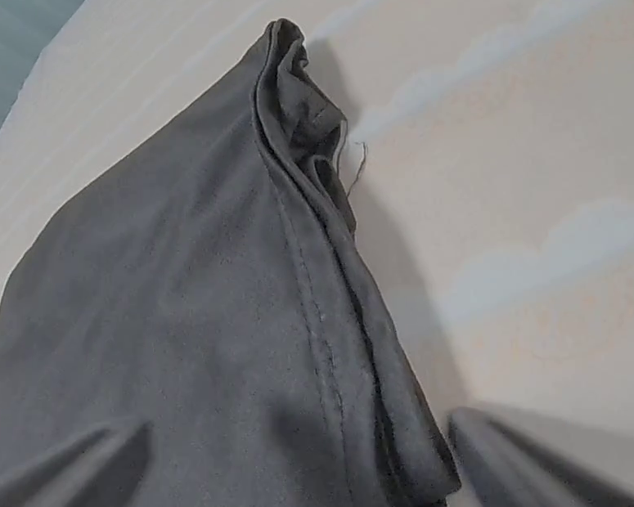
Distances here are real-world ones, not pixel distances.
Any idea how far the spot at [135, 137] is from the spot at [126, 24]? A rough figure will do.
The actual distance between the spot at [135, 137] and the spot at [126, 24] is close to 322 millimeters.

does the spot at [590, 222] sit further than 50 millimeters away from the lens
True or false?
true

How far from the camera would you say the spot at [491, 320] is? A rough figure will do.
In this image, the depth of the spot at [491, 320] is roughly 105 millimeters.

What depth would a depth sensor at the camera report for the spot at [402, 301]? A rough figure will do.
From the lens, the spot at [402, 301] is about 122 millimeters away.

Find the depth of the spot at [345, 199]. A rough figure will do.
The distance from the camera to the spot at [345, 199] is 148 millimeters.

Find the distance between the spot at [135, 137] and the camera. A rough figure will do.
Along the camera's viewing axis, the spot at [135, 137] is 291 millimeters out.

Checking: how far is the spot at [126, 24] from my camera right now? A rough figure will do.
The spot at [126, 24] sits 490 millimeters from the camera.

camera to the spot at [624, 379] distance pls
A rough figure will do.
The distance from the camera to the spot at [624, 379] is 81 millimeters.

